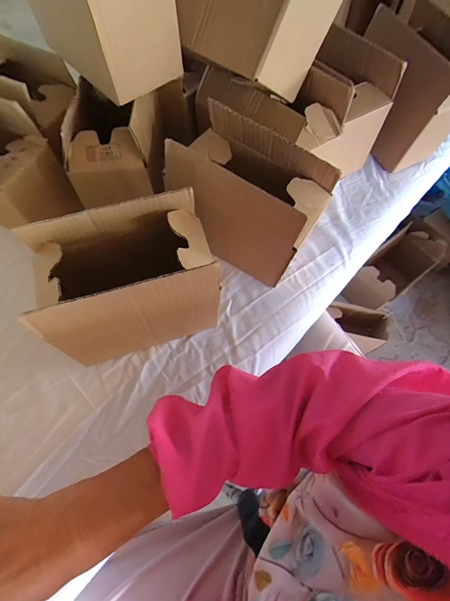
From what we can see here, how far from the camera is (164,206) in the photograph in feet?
1.028

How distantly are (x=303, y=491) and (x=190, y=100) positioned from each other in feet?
1.698

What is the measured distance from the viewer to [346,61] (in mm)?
455

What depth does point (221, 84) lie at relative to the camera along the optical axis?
0.407 m

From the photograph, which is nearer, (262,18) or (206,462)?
(206,462)

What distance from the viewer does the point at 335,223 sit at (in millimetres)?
503

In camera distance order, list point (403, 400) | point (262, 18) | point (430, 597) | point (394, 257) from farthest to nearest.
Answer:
point (394, 257) → point (262, 18) → point (403, 400) → point (430, 597)

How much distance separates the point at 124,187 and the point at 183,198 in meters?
0.125

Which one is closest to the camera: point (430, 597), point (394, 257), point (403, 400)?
point (430, 597)

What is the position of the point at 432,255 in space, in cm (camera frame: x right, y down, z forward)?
(74.0, -16.1, 112.2)

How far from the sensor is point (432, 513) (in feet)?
0.581

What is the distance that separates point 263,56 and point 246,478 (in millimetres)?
403

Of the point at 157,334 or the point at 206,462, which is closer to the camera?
the point at 206,462

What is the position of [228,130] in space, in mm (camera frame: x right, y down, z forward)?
(4, -201, 372)

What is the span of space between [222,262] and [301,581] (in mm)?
357

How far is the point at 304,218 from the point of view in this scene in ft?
0.995

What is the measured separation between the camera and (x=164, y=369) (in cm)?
39.6

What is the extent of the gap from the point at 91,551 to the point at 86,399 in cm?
19.9

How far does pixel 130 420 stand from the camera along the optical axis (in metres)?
0.372

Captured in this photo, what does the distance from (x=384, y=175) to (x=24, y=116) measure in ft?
1.777

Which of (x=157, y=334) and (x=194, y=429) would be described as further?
(x=157, y=334)

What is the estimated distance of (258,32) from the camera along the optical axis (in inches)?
12.71

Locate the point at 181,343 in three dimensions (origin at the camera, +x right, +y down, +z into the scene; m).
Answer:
(-0.057, 0.056, 0.411)
